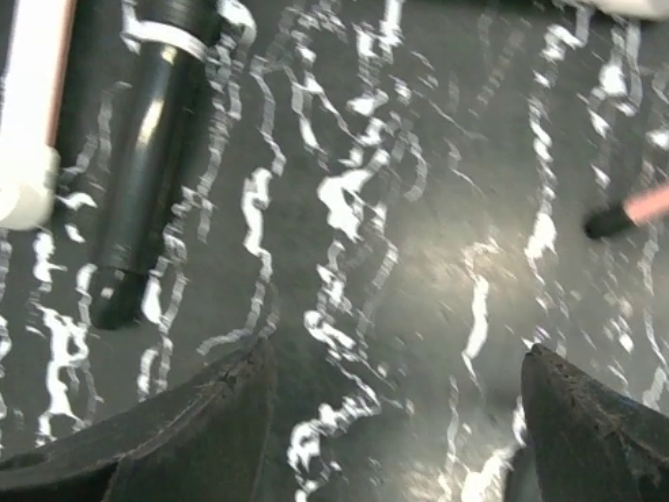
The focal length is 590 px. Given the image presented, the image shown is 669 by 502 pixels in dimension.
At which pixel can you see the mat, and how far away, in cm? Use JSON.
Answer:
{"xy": [397, 370], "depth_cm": 35.3}

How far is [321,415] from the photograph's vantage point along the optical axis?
35.4 centimetres

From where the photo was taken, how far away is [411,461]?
34.6cm

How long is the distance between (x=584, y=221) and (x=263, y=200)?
0.654ft

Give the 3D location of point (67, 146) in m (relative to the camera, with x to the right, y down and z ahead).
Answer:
(-0.163, -0.064, 0.386)

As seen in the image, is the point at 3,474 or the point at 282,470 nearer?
the point at 3,474

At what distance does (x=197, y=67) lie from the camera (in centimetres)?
37.2

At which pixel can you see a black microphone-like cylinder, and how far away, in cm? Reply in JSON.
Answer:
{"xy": [159, 125], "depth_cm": 35.6}

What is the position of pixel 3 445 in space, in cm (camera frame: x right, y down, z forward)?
(-19.7, 11.7, 37.0)

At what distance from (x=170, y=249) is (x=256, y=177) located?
6.8 centimetres

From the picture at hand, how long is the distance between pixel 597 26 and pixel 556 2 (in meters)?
0.03

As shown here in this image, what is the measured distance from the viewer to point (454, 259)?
357mm

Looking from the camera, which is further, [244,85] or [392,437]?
[244,85]

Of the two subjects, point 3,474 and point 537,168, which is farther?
point 537,168

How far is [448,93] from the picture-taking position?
0.37 meters

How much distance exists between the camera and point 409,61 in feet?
1.22

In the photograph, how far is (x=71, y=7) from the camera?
0.38m

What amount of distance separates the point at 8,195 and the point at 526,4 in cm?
32.4

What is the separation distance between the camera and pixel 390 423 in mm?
350
